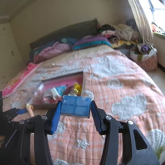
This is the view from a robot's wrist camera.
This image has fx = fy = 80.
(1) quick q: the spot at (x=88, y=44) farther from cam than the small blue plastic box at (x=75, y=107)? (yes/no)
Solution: yes
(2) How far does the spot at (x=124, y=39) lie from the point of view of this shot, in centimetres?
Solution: 126.1 cm
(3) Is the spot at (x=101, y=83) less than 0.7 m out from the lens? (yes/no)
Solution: yes
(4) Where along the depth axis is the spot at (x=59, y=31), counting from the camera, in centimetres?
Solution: 177.3 cm
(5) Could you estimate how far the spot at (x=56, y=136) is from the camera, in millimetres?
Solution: 200 mm
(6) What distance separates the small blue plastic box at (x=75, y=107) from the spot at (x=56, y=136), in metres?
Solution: 0.183 m
